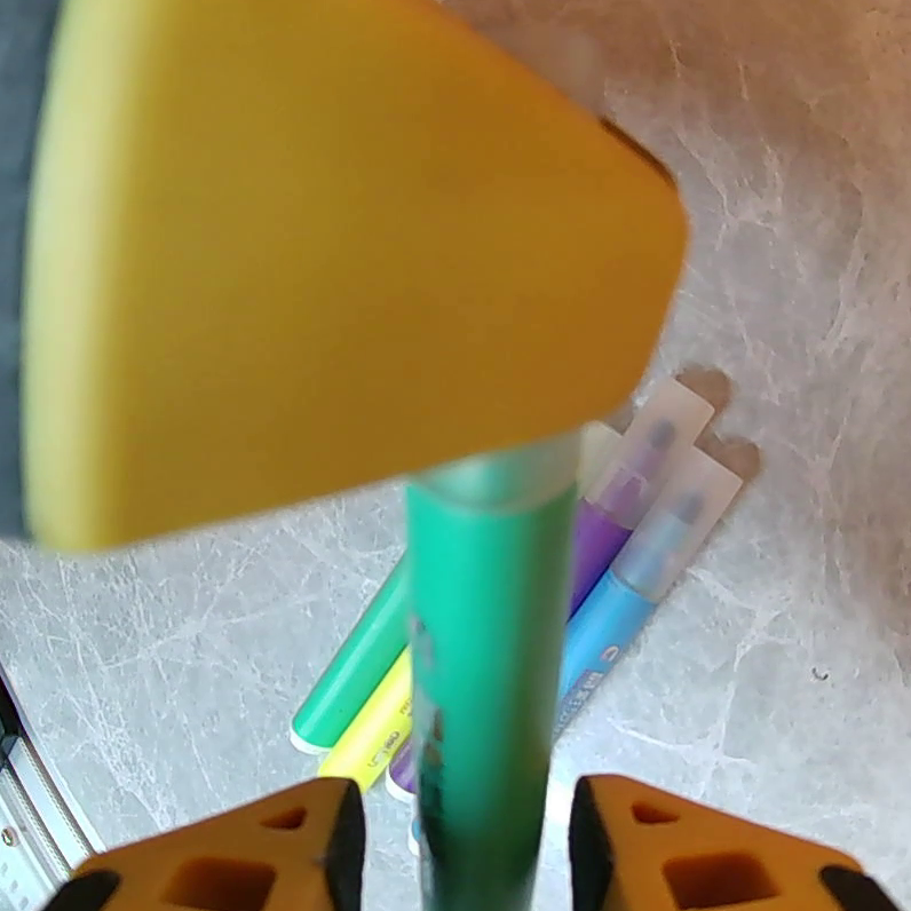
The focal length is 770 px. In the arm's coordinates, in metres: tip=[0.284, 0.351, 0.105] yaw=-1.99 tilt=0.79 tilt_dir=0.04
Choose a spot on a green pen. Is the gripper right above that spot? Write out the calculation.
Green pen: pixel (486, 667)
Going straight down, the gripper lands at: (464, 784)
Gap right in the image ≈ 0.013 m
Gap up in the image ≈ 0.020 m
Image right, in the arm's axes = (cos(yaw), sin(yaw)) = (cos(-1.99), sin(-1.99)) = (-0.407, -0.913)
Image up, in the arm's axes = (-sin(yaw), cos(yaw)) = (0.913, -0.407)
Move = gap right · image right + gap up · image up = 0.013 · (-0.407, -0.913) + 0.020 · (0.913, -0.407) = (0.013, -0.020) m
Target = tip + move = (0.284, 0.351) + (0.013, -0.020) = (0.297, 0.331) m
Length of the move = √(0.013² + (-0.020)²) = 0.024 m
Lined up (within 0.02 m)? 0.024 ≥ 0.02, so no
